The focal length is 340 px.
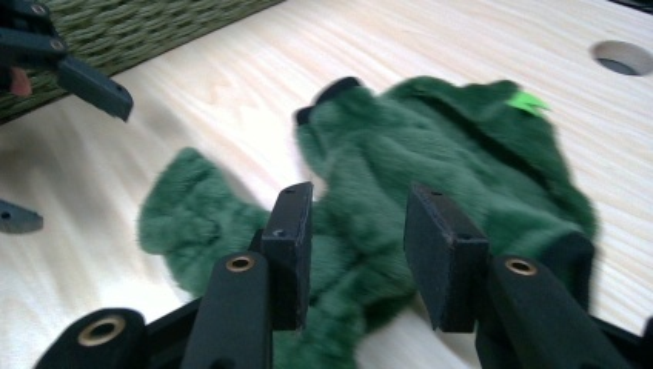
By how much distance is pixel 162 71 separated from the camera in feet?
0.964

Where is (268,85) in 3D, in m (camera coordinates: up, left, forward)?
(0.082, 0.047, 0.278)

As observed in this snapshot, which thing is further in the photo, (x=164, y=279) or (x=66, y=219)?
(x=66, y=219)

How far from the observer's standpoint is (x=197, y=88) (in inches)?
11.01

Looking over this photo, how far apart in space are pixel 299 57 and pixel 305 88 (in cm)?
4.3

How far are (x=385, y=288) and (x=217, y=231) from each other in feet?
0.290

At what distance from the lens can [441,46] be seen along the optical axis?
0.987 feet

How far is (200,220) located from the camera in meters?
0.174

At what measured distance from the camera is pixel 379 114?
194 mm

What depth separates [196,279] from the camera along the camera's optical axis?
6.54 inches

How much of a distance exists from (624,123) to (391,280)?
8.94 inches

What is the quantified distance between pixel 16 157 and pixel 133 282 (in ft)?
0.498

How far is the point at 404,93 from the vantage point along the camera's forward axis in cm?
24.2

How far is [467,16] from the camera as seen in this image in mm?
328

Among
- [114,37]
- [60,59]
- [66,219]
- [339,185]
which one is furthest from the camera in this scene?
[114,37]

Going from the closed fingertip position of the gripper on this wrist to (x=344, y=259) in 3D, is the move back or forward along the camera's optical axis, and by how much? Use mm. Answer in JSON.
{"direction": "forward", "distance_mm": 45}

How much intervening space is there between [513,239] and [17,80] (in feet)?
0.902

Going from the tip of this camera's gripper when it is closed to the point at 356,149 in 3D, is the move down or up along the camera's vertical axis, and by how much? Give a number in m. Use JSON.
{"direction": "up", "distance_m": 0.025}

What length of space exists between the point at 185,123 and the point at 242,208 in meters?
0.116

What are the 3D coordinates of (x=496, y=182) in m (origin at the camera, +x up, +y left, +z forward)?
(0.001, -0.094, 0.183)

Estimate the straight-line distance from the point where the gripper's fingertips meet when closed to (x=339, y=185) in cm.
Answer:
4.8

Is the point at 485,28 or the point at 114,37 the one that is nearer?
the point at 114,37

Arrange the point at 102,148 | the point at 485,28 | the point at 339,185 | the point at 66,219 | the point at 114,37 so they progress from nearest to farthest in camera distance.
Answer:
the point at 339,185, the point at 66,219, the point at 102,148, the point at 114,37, the point at 485,28

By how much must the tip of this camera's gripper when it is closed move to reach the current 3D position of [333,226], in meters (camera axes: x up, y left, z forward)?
(-0.014, 0.005, 0.052)

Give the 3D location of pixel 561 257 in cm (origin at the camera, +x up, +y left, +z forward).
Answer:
(-3.1, -9.8, 13.9)

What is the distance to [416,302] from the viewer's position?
6.91 inches
